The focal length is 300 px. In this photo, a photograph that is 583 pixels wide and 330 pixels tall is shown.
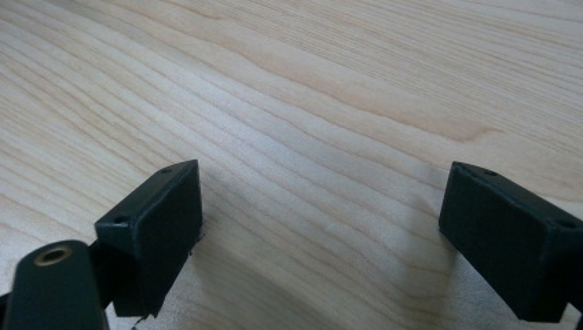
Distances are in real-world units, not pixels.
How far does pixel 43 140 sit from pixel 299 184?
4.09 inches

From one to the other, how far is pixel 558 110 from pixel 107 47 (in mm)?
204

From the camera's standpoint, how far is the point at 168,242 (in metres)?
0.07

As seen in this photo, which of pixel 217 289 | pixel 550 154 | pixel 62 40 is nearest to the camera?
pixel 217 289

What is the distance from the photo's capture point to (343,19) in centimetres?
15.0

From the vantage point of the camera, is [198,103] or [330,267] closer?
[330,267]

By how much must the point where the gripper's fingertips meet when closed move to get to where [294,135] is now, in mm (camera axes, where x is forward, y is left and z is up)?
(7, 7, 18)

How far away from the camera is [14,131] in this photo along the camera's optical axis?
12.1 centimetres

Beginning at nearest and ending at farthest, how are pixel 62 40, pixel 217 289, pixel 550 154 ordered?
pixel 217 289 → pixel 550 154 → pixel 62 40

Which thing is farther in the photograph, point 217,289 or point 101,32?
point 101,32

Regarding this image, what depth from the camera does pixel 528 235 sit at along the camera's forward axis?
0.06m

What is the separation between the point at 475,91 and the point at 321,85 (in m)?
0.07

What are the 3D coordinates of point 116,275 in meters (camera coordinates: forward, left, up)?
(0.063, 0.037, -0.024)

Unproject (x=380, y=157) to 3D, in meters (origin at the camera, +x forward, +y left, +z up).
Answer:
(0.115, -0.034, 0.003)

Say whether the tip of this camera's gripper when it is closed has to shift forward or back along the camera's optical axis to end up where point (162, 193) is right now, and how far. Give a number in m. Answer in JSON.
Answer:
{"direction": "back", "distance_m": 0.041}

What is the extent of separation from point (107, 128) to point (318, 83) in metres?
0.09

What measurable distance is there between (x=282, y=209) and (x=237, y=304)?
0.03 metres

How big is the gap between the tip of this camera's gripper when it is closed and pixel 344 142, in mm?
21

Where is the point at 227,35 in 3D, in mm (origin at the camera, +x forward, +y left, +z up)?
(146, 31, 63)

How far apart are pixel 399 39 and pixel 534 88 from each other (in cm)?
6.2

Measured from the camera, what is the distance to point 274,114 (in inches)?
4.89

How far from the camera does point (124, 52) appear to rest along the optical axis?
141 millimetres

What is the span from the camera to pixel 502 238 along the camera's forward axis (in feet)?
0.23

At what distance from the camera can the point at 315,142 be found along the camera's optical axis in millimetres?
118

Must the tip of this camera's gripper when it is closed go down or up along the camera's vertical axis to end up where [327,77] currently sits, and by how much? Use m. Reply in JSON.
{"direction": "up", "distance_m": 0.045}

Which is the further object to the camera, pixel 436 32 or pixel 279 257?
pixel 436 32

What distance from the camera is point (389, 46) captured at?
142 millimetres
